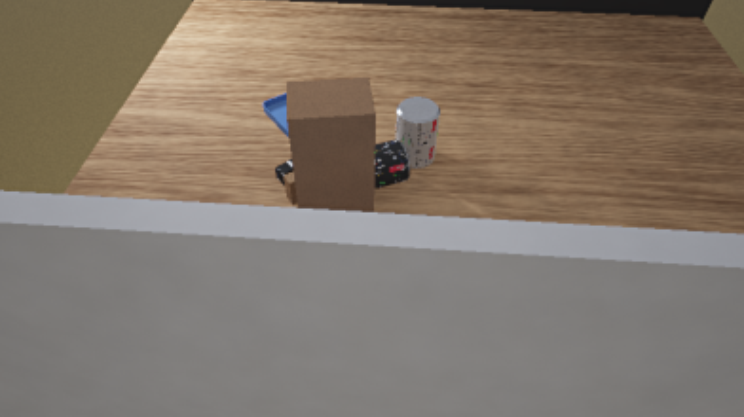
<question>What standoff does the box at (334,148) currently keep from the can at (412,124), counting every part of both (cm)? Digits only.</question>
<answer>12.1</answer>
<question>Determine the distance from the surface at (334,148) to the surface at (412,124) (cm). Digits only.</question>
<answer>24.1</answer>
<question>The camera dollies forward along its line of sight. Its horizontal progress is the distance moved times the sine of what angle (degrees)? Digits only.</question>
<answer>43</answer>
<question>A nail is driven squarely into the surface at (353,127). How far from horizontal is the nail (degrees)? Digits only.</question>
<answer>0</answer>
